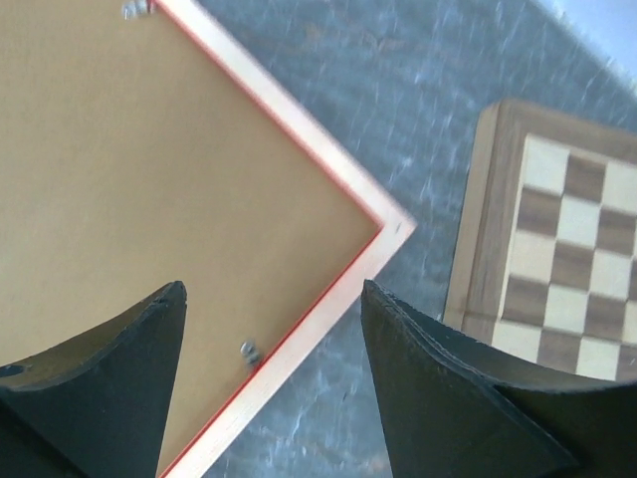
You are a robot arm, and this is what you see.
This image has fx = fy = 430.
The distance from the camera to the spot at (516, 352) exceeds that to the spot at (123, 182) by 4 centimeters.
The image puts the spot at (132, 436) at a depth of 9 centimeters.
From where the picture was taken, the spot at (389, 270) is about 29 centimeters away.
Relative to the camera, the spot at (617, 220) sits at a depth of 31 centimeters.
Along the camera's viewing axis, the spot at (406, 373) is 10 centimeters out.
